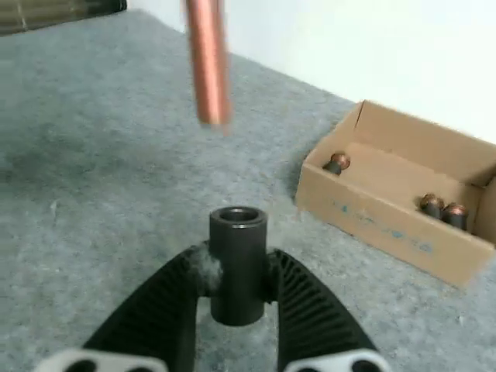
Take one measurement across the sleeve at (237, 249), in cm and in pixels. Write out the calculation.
True size ≈ 3.8 cm
Opposite edges: (237, 206), (237, 325)
Size in the image = 325 - 206 = 119 px
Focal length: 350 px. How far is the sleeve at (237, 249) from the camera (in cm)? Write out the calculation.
Depth = focal length · true size / size in the image = 350 · 3.8 / 119 = 11.2 cm
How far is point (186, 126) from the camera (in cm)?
40.2
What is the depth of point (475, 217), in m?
0.329
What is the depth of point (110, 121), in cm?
39.6
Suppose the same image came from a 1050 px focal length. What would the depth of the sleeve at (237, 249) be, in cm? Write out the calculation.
Depth = focal length · true size / size in the image = 1050 · 3.8 / 119 = 33.5 cm
